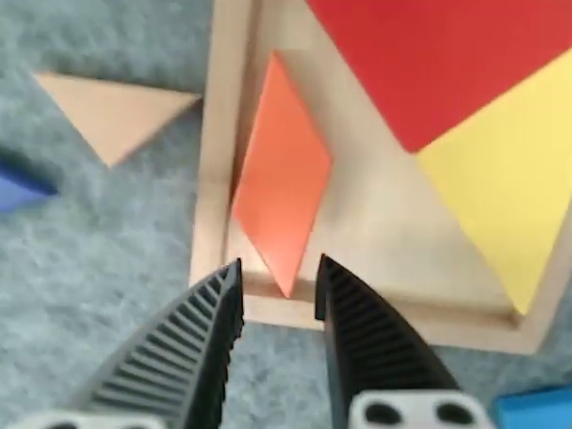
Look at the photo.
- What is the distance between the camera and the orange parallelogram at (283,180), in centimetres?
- 13 centimetres.
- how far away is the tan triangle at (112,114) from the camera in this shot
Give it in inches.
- 5 inches.
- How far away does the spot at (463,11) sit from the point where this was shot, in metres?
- 0.12 metres.
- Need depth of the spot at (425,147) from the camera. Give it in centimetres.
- 13 centimetres.
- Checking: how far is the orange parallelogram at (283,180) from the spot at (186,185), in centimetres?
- 3 centimetres.
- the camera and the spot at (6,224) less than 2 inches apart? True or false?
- False.
